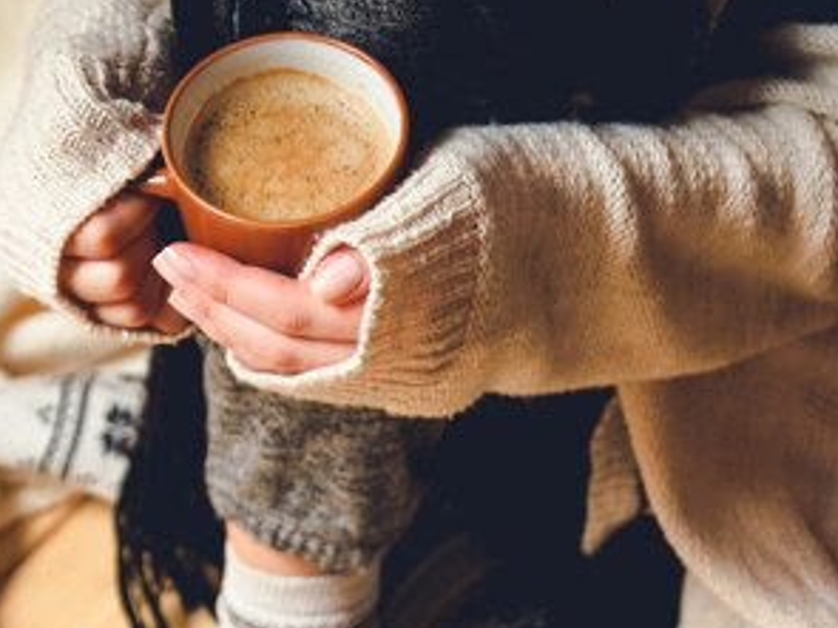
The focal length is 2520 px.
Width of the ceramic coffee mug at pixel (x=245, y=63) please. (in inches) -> It's about 3.4 in across.
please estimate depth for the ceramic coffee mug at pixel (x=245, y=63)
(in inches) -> I'd estimate 33.9 in.
